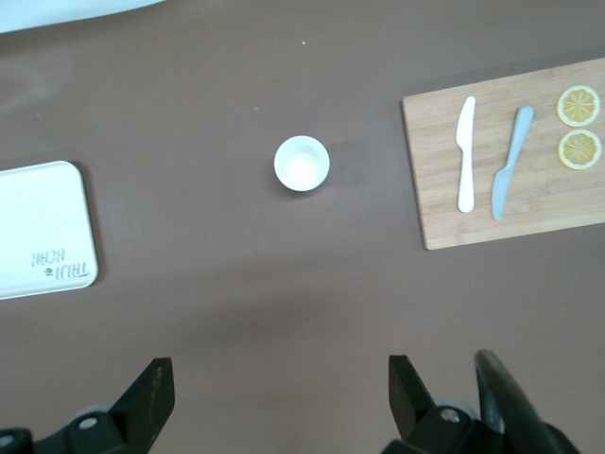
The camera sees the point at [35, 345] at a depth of 25.6 inches.
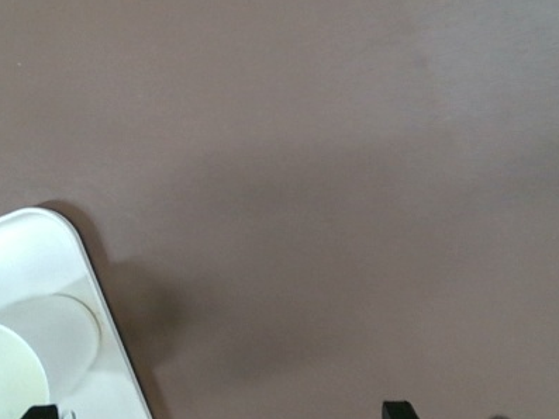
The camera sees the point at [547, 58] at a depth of 12.1 inches.
